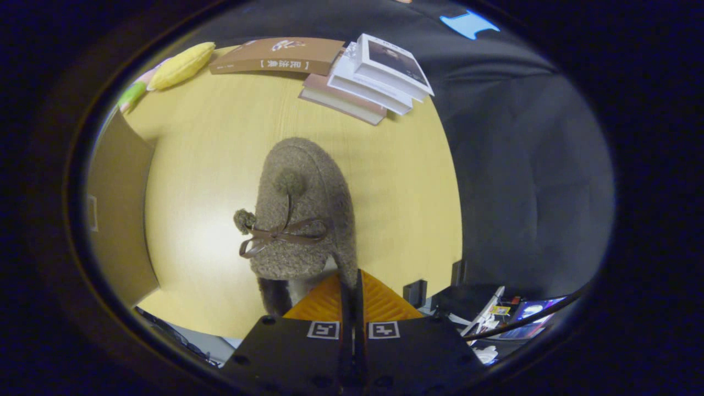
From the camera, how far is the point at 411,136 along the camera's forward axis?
0.361 metres

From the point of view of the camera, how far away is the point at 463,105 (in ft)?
2.110

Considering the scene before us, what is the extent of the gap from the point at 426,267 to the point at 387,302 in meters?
0.294

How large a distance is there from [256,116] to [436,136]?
1.357 ft

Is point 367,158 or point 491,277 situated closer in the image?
point 367,158

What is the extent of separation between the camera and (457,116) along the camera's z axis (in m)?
0.707

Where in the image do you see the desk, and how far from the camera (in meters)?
(220, 164), 0.200 meters

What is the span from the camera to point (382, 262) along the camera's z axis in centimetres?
29.3

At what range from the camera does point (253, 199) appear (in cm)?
21.8

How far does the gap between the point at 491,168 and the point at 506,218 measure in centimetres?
27.2

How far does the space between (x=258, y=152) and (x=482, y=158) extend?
2.834ft

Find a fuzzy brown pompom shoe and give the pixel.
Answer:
[300, 214]

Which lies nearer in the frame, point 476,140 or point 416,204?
point 416,204

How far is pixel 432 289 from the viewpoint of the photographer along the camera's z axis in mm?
346

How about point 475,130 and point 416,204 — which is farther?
point 475,130

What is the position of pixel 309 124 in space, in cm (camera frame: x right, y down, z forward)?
(-7.8, -15.5, 26.6)

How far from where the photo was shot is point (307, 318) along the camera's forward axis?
0.074 m

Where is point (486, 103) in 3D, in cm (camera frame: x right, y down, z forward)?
(60.7, -54.2, 53.3)

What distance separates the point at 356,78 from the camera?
23.2cm
